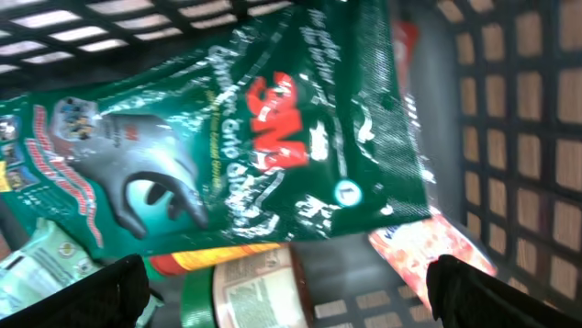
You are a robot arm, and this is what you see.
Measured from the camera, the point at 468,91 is 207 mm away.
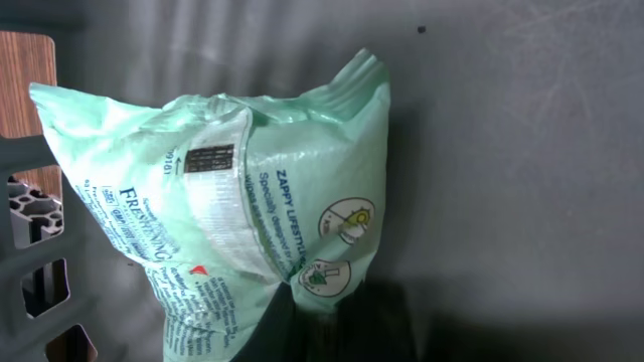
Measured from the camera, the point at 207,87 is 118 mm away.
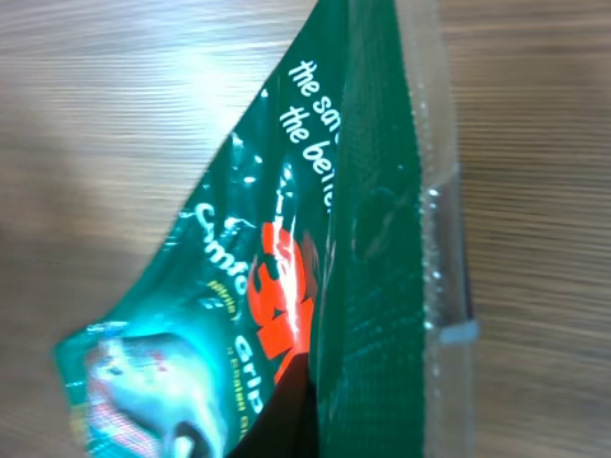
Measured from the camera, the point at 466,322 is 173 mm away.
